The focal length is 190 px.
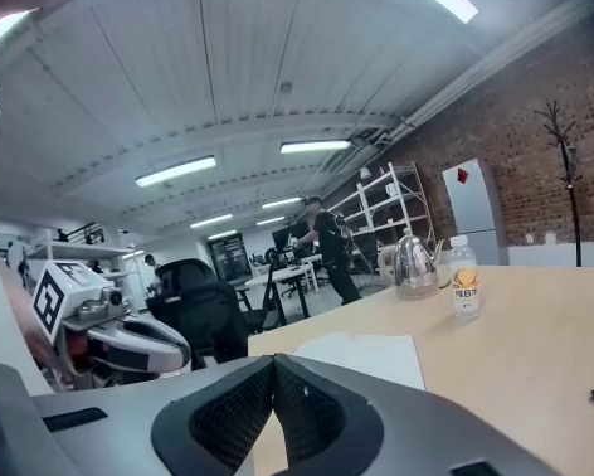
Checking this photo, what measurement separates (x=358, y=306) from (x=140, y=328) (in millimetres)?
667

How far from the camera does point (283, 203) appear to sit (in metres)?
4.811

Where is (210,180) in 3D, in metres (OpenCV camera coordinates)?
(-1.702, -1.196, 3.569)

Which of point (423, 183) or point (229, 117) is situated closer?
point (229, 117)

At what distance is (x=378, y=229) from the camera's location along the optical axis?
12.577 ft

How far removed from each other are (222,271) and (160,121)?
3.162 m

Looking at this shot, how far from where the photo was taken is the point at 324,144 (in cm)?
297.5

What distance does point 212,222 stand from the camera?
4.225 metres

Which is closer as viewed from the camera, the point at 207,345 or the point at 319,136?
the point at 207,345

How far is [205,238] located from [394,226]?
4052mm

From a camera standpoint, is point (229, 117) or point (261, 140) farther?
point (261, 140)

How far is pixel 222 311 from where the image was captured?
736 millimetres

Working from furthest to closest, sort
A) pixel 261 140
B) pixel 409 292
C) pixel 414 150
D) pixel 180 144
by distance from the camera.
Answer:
pixel 414 150 > pixel 261 140 > pixel 180 144 > pixel 409 292

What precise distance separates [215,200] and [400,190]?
3.798m

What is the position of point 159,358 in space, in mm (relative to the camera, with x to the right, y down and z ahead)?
(-128, 111, 128)

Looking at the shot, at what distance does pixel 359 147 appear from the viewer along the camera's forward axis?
3.576m

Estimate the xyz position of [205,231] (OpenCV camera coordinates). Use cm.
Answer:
(-214.7, -20.3, 420.1)

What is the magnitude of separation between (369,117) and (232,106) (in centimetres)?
224.3

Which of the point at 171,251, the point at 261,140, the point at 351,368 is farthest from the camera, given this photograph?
the point at 171,251

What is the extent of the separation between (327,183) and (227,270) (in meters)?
3.374

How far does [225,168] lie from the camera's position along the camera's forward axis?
335.8 centimetres

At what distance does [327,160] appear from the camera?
4.239 m

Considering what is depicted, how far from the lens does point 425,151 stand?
2984mm
